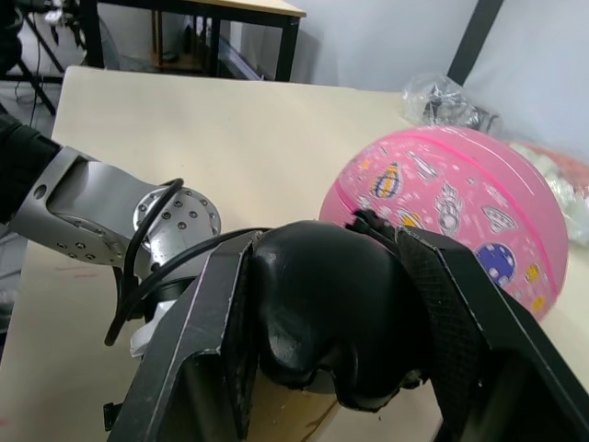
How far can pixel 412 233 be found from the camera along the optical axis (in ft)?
0.28

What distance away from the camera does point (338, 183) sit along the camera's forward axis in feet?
0.88

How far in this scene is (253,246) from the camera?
85mm

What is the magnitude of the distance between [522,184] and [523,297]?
68mm

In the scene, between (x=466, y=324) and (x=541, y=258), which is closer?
(x=466, y=324)

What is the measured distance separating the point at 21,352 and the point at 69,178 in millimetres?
119

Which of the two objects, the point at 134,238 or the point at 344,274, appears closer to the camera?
the point at 344,274

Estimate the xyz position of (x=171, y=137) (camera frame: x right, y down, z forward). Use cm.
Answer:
(-16.9, -11.5, 50.1)

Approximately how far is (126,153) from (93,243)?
26.4 cm

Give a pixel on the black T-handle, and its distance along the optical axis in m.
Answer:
(330, 313), 0.070 m

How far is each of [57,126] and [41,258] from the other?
25.8cm

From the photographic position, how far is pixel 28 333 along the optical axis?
0.24 m

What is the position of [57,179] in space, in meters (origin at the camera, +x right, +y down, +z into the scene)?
(-0.140, -0.025, 0.212)

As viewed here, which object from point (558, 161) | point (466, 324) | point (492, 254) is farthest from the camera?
point (558, 161)

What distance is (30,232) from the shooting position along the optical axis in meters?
0.21

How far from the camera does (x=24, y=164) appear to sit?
0.21m

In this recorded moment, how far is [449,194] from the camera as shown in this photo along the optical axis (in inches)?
8.35

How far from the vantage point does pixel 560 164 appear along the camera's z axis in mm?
532
